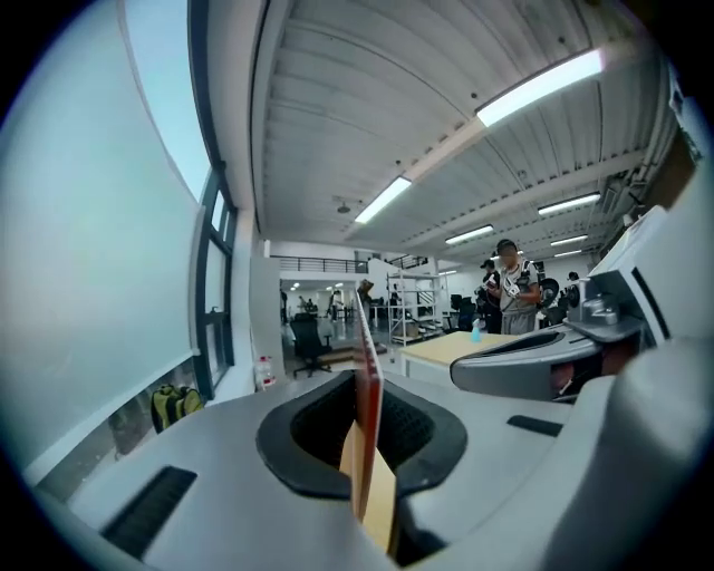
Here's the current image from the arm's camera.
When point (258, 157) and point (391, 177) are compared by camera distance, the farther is point (391, 177).
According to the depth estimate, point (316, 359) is 2.56 m from the camera.
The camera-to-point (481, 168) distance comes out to 1.66 m.
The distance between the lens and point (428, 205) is 2.70 m.
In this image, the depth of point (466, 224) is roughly 3.01 m.
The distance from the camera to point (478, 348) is 1.10 m.
